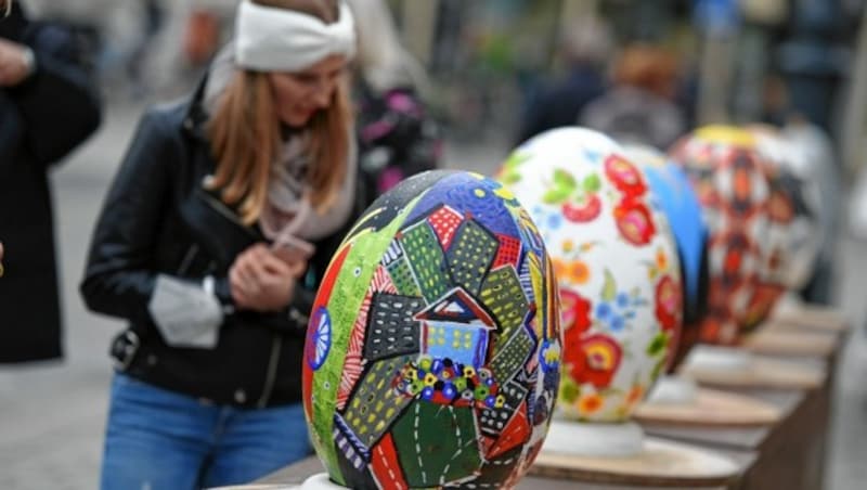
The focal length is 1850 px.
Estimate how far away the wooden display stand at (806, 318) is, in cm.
880.1
